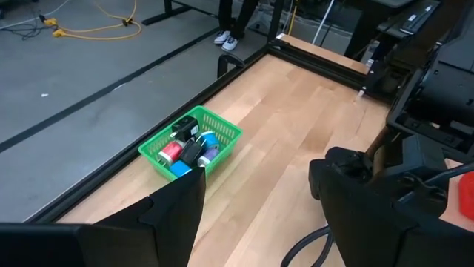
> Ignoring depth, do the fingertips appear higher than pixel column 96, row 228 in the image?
Yes.
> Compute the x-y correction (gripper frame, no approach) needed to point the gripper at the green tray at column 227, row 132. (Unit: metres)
Left: 0.033 m and down: 0.097 m.
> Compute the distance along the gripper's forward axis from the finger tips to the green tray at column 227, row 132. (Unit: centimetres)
34.3 cm.
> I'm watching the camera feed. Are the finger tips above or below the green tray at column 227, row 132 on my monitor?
Below.
